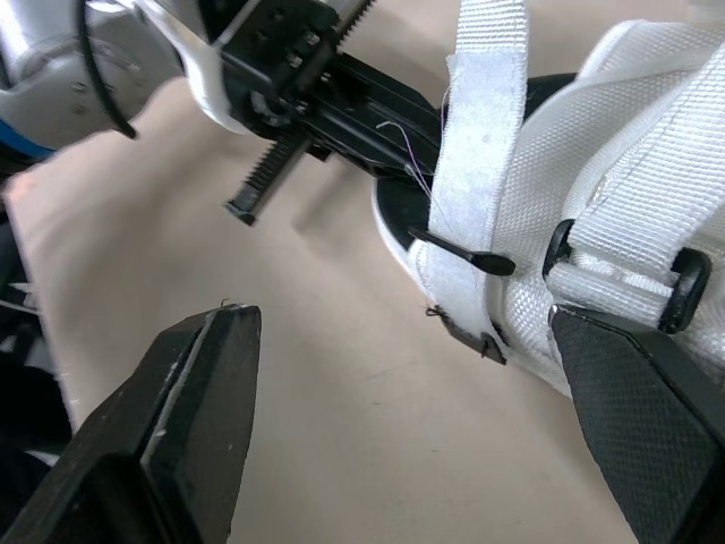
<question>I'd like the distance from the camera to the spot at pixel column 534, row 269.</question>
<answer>approx. 0.106 meters</answer>
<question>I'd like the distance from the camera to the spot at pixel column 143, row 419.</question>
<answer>approx. 0.059 meters</answer>
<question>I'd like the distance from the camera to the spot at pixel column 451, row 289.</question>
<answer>approx. 0.120 meters</answer>
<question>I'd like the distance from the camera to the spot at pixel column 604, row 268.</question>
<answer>approx. 0.090 meters</answer>
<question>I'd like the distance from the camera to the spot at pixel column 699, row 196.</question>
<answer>approx. 0.076 meters</answer>
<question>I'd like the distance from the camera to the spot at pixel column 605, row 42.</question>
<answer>approx. 0.123 meters</answer>
